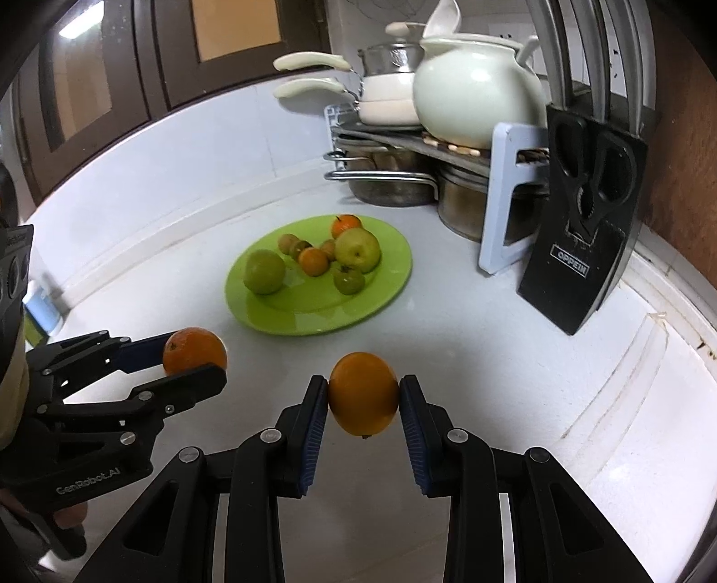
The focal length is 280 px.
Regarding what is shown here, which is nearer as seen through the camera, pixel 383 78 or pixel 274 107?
pixel 383 78

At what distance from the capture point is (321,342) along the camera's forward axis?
25.3 centimetres

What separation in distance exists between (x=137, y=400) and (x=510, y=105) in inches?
13.27

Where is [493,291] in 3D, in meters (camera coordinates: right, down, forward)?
(0.145, -0.001, 0.275)

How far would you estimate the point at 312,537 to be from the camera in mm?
129

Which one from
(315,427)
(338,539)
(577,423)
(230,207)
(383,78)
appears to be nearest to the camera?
(315,427)

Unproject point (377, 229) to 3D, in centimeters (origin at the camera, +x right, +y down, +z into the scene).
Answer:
(2.4, -8.1, 35.9)

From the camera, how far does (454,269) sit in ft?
1.015

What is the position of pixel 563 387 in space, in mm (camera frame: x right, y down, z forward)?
(174, 79, 182)

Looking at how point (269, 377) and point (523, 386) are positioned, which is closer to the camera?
point (523, 386)

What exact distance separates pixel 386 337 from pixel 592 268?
199 mm

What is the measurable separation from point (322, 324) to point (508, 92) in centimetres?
28.0

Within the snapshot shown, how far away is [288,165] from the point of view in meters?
0.515

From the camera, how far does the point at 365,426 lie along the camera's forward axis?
0.353ft

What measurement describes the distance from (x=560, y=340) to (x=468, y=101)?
243mm

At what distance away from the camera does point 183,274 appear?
38.3cm

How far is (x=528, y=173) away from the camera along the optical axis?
216 millimetres

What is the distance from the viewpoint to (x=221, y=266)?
1.239ft

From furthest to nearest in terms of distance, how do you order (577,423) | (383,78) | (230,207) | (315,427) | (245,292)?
(230,207) → (383,78) → (245,292) → (577,423) → (315,427)

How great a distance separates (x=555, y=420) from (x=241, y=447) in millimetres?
219

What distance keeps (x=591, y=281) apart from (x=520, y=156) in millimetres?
141

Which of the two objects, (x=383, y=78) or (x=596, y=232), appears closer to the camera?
(x=596, y=232)

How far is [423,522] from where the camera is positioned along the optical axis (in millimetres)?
130
